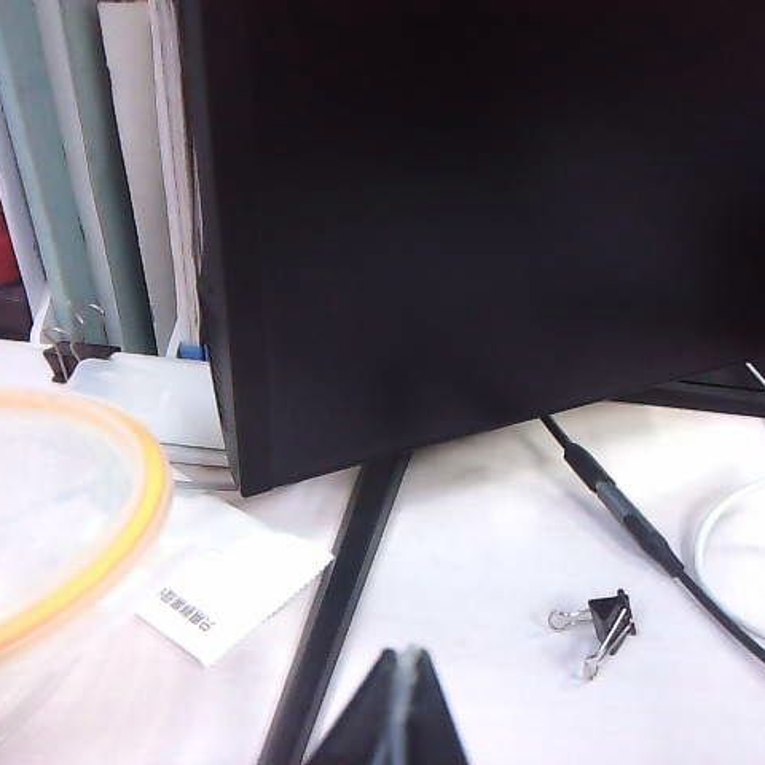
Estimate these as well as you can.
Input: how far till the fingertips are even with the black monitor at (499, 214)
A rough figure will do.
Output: 0.24 metres.
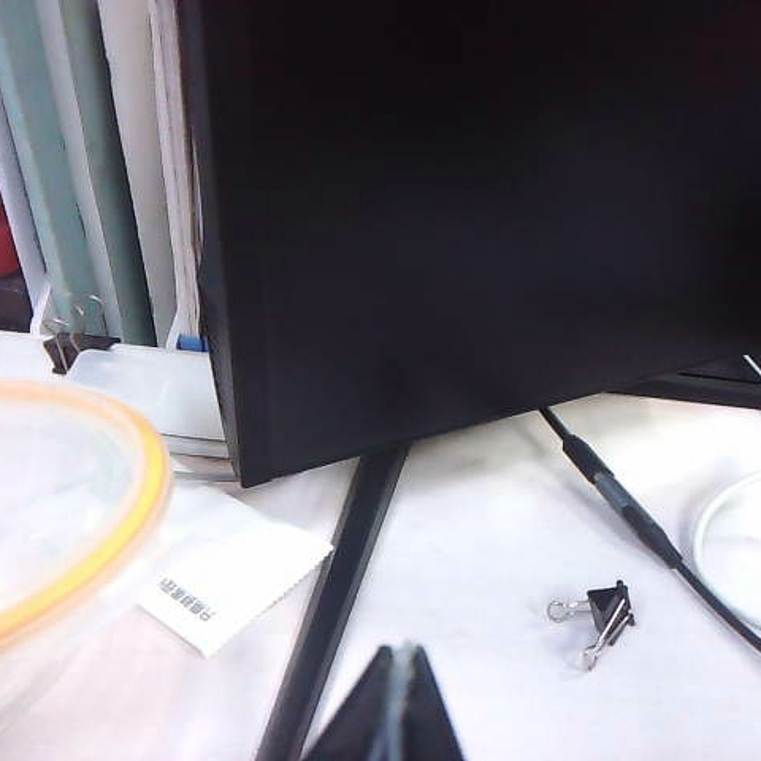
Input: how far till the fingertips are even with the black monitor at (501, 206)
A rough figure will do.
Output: 0.24 metres.
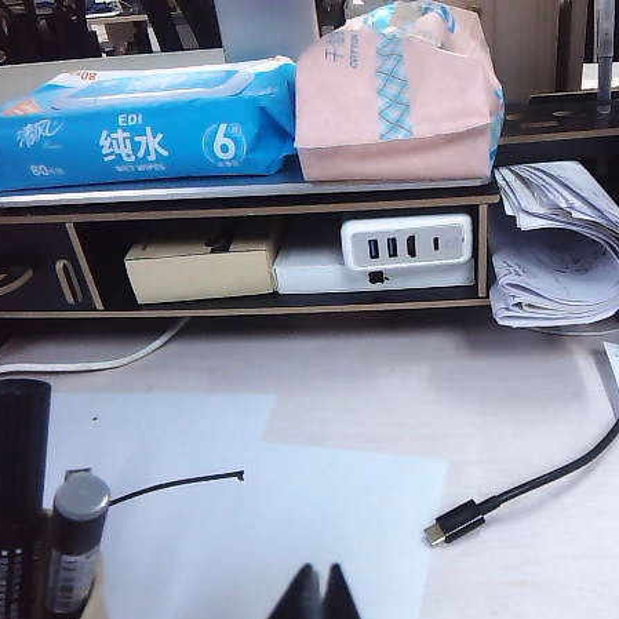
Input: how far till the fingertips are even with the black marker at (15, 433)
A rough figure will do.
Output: 0.06 metres.
